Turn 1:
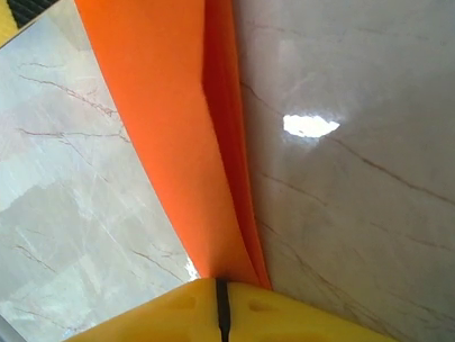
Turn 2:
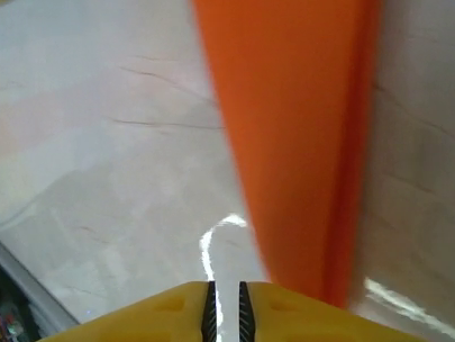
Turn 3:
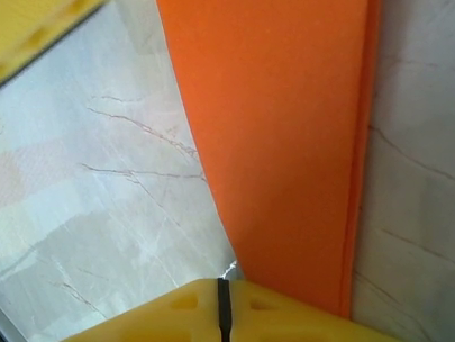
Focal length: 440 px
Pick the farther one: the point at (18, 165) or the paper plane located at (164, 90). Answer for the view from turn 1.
The point at (18, 165)
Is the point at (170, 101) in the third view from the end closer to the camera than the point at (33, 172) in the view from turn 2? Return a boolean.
True
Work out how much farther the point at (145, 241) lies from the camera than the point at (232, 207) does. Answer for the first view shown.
1.3 inches
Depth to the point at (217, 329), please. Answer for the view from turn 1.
2.8 inches
